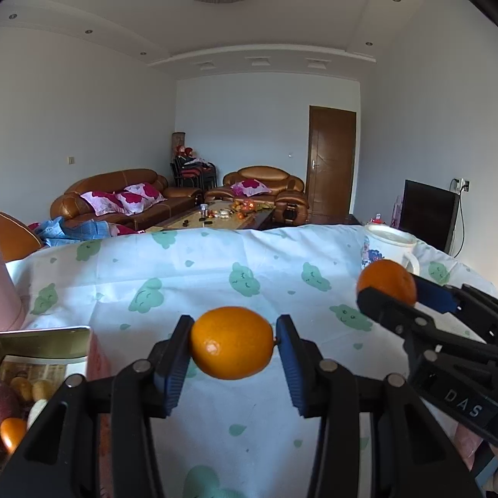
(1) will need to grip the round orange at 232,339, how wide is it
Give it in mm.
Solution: Approx. 38 mm.
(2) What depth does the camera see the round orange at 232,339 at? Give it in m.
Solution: Approx. 0.094 m.
